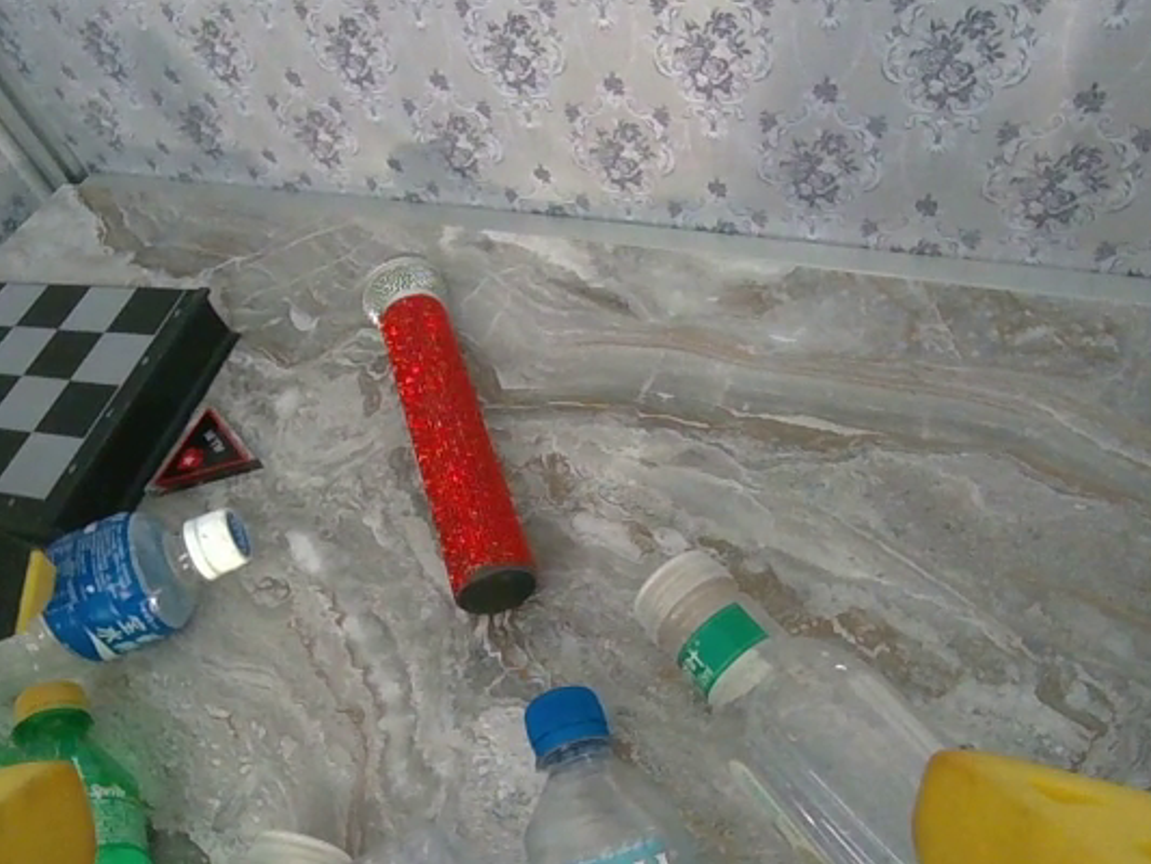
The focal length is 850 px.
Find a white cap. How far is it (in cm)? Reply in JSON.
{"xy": [217, 534], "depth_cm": 40.1}
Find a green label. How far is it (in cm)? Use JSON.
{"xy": [730, 631], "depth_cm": 31.1}
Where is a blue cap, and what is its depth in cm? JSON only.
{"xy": [566, 716], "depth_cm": 31.4}
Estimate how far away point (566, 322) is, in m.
0.490
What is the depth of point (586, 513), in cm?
41.4
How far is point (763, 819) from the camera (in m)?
0.316
